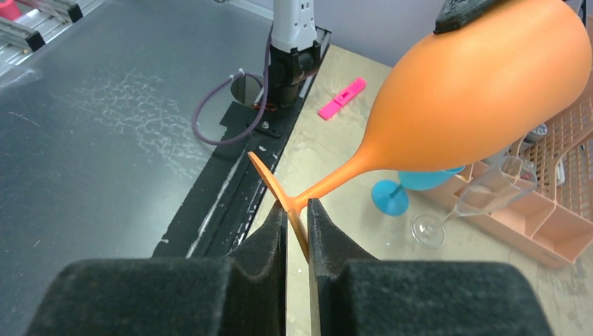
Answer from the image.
Prompt: How much more distant from the viewpoint is the surface at [291, 322] than the surface at [510, 288]?
Response: around 40.1 cm

Prompt: How much more distant from the viewpoint is the surface at [143, 101] than the surface at [278, 26]?
Response: around 8.0 cm

Prompt: How much more distant from the viewpoint is the surface at [271, 125] than the surface at [295, 68]?
Response: around 8.4 cm

Prompt: Estimate how far the surface at [541, 228] lies from the surface at [295, 68] in the physical scene.
Response: around 56.2 cm

Prompt: How far does the camera sit from the surface at [541, 228]?
Response: around 58.7 cm

